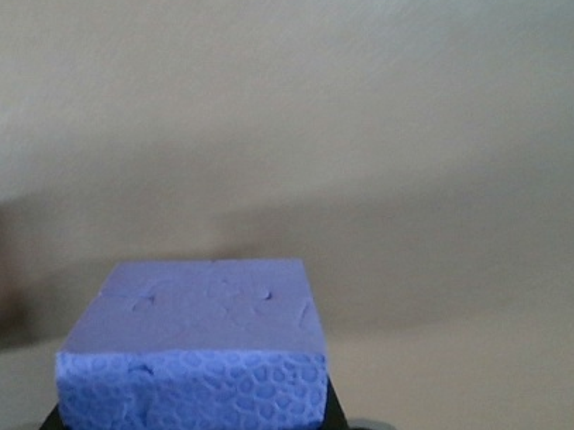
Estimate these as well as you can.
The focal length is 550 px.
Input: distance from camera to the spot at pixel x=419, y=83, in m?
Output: 0.215 m
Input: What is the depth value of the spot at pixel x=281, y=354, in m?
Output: 0.120 m
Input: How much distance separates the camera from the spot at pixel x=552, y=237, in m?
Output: 0.236 m
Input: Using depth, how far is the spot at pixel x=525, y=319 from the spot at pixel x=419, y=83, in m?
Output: 0.112 m
